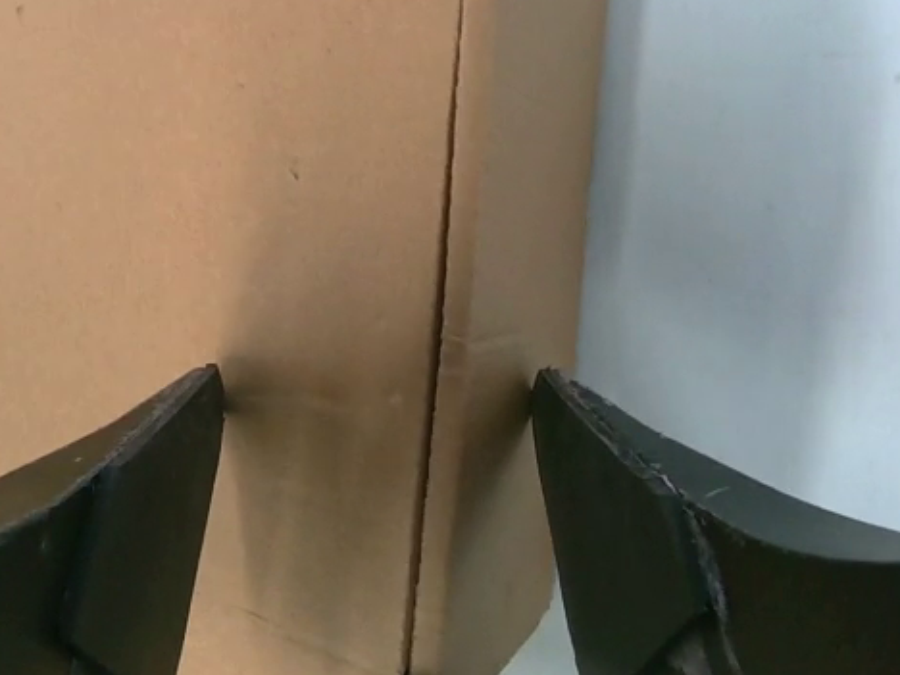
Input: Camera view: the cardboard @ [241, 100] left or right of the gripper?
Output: left
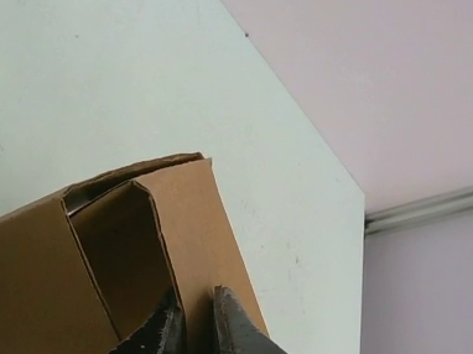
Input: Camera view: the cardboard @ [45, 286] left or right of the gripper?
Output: left
